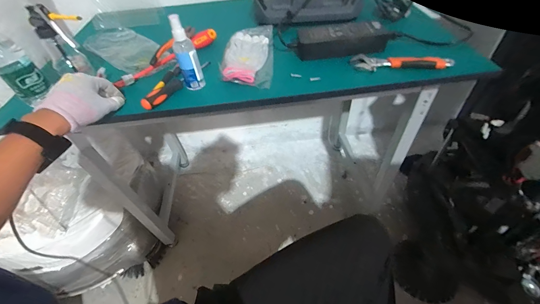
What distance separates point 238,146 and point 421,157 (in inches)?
34.78

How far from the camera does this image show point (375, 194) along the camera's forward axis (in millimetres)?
841

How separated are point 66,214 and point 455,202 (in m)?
1.249

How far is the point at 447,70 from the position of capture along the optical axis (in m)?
0.476

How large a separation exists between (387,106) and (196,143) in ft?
3.331

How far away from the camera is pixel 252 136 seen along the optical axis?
4.466 ft

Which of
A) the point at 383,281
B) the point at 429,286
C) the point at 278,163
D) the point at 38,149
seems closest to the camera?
the point at 38,149

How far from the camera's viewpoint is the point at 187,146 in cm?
134.4

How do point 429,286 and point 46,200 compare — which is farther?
point 429,286

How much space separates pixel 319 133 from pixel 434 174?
546 millimetres

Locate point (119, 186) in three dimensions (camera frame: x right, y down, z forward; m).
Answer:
(-0.524, 0.118, 0.876)

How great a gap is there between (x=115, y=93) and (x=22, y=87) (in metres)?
0.172

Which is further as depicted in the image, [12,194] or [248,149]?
[248,149]

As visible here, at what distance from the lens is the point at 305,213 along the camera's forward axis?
1.088 meters

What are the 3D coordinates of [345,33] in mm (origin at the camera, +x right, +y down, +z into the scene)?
(162, -254, 540)

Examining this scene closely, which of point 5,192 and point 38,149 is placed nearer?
point 5,192

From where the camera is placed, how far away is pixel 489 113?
0.640 meters

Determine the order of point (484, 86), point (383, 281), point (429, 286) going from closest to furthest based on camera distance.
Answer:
point (383, 281), point (484, 86), point (429, 286)

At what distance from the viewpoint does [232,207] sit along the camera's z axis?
3.800ft

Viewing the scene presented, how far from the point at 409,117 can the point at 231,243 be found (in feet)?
2.690

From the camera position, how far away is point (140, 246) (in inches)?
37.63

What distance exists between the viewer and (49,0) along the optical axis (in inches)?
31.85

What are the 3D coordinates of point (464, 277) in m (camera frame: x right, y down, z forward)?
(0.625, 0.405, 0.812)
